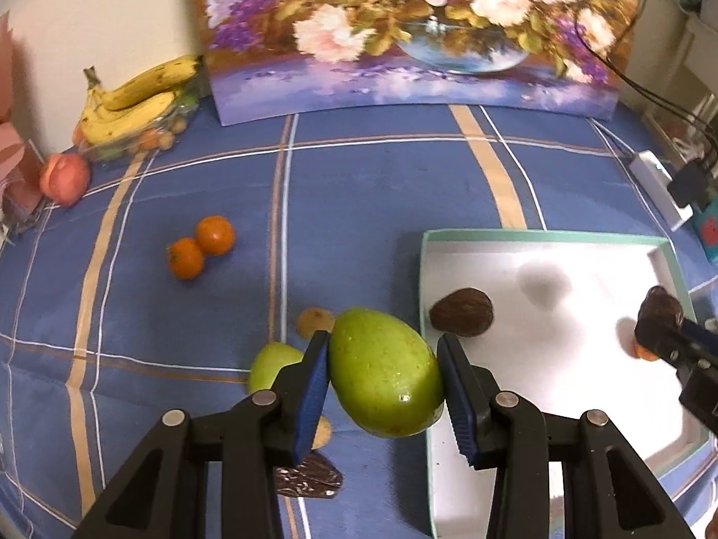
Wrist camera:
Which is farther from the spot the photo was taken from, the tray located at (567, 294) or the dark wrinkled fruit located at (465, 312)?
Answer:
tray
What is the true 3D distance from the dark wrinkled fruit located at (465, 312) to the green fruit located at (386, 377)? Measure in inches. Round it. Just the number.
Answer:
5
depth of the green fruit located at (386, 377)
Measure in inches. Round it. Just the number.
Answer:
4
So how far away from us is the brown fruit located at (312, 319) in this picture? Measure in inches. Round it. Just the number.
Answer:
8
